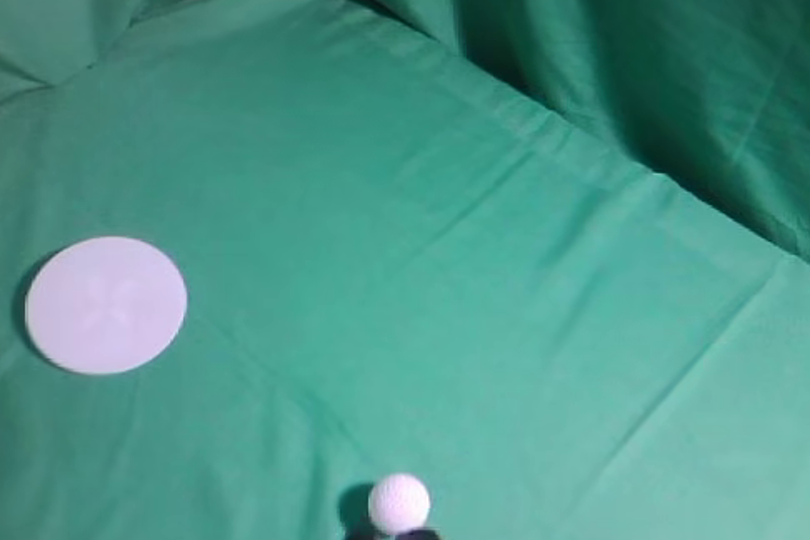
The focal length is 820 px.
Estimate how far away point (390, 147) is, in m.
0.75
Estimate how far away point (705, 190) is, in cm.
71.8
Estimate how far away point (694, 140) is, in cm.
70.5
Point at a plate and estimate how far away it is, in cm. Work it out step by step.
Pixel: (109, 302)
Endpoints: (25, 305), (187, 305)
Size in the image = 187 - 25 = 162 px
Physical size ~ 12.6 cm
Depth = focal length * physical size / size in the image = 820 * 12.6 / 162 = 63.8 cm
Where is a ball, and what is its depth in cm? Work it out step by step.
Pixel: (399, 502)
Endpoints: (369, 513), (427, 493)
Size in the image = sqrt((427 - 369)**2 + (513 - 493)**2) = 61 px
Physical size ~ 4.0 cm
Depth = focal length * physical size / size in the image = 820 * 4.0 / 61 = 53.8 cm
